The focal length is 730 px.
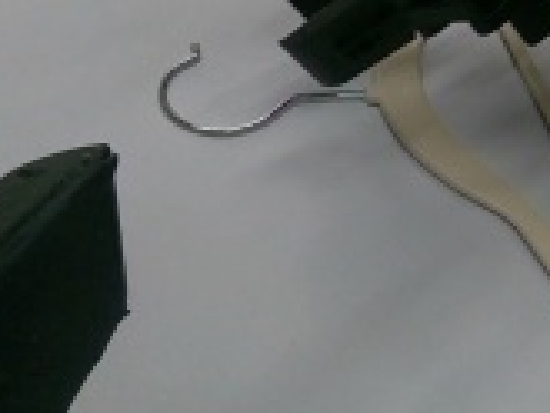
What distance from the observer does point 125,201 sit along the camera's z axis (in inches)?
9.60

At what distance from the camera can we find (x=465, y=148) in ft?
0.86

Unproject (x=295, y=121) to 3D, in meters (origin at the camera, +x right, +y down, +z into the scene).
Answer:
(0.008, -0.032, 0.270)

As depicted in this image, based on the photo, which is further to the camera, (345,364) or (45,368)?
(345,364)

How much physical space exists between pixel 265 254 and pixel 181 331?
35 mm

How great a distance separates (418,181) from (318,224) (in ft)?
0.13

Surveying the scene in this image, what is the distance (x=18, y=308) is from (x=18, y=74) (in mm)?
229

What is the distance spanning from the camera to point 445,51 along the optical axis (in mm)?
301

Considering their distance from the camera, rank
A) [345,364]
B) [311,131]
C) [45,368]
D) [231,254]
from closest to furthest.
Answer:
1. [45,368]
2. [345,364]
3. [231,254]
4. [311,131]

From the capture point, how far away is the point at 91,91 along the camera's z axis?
279 mm

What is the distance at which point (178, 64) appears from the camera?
29.1 cm

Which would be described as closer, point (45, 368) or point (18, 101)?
point (45, 368)

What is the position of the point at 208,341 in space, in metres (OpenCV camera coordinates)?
(-0.017, 0.037, 0.209)

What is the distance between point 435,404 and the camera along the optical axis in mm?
196

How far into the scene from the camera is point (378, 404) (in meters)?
0.20

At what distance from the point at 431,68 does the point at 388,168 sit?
63mm

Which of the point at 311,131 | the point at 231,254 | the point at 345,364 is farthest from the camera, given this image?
the point at 311,131

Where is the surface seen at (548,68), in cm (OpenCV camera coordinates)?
(11.7, -5.9, 29.5)

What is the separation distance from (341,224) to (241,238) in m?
0.03

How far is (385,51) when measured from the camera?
234 mm

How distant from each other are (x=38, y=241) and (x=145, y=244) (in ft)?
0.51

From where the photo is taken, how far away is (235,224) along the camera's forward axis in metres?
0.24

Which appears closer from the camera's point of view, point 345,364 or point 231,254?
point 345,364
